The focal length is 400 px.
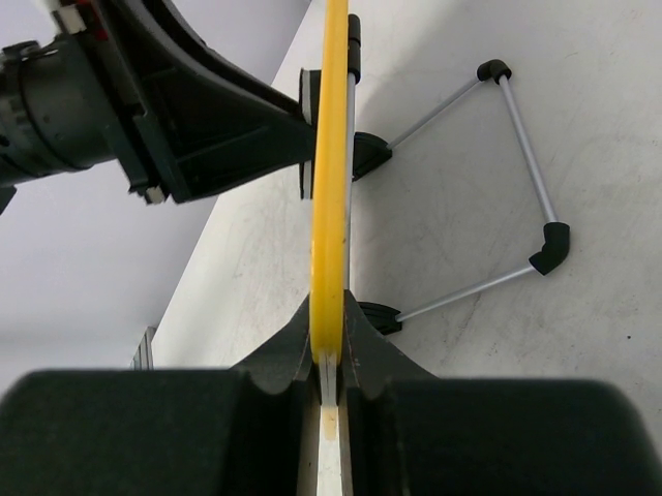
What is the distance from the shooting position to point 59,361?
756 mm

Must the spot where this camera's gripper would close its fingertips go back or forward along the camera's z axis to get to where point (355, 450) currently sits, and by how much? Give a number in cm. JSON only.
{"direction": "back", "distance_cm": 9.4}

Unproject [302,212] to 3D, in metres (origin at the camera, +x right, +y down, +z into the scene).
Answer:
(-0.031, -0.044, 0.430)

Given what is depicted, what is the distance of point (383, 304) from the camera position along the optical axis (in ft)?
0.91

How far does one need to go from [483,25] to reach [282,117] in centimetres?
19.3

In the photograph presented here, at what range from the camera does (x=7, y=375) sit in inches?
28.58

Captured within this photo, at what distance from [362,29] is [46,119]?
1.282 feet

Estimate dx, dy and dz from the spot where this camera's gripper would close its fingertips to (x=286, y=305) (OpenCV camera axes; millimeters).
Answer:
(-43, 32, 239)

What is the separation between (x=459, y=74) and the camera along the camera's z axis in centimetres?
29.8

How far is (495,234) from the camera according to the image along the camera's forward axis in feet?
0.73

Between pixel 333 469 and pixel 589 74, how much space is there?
27.9cm

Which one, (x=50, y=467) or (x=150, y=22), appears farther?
(x=150, y=22)

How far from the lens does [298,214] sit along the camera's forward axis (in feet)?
1.43

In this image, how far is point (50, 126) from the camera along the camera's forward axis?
188 millimetres

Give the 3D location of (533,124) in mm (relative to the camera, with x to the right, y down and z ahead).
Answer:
(115, -74, 229)

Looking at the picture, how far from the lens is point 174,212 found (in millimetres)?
754

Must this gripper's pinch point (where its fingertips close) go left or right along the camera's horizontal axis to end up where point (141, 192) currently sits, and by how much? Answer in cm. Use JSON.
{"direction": "left", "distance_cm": 9.3}

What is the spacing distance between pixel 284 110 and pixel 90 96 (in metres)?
0.09

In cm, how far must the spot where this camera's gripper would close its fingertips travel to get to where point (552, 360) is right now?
10.7

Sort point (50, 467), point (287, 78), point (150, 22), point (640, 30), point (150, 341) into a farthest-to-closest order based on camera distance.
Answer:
1. point (150, 341)
2. point (287, 78)
3. point (640, 30)
4. point (150, 22)
5. point (50, 467)

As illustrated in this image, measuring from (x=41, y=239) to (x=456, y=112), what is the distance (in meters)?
0.70

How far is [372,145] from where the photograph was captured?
0.32 metres

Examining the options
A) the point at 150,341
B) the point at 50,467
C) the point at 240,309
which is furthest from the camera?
the point at 150,341

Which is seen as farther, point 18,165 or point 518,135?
point 518,135

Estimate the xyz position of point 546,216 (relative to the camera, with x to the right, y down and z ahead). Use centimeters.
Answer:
(10.8, -1.9, 20.2)

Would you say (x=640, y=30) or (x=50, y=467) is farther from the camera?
(x=640, y=30)
